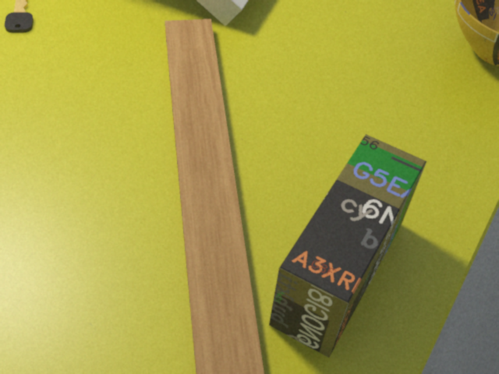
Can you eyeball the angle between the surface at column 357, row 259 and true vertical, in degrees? 90
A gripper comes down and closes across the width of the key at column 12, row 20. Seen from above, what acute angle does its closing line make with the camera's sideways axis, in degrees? 10
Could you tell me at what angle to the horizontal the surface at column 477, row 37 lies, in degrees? 69
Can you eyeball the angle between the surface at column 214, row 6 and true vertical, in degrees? 0
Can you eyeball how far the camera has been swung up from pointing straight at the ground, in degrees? 38
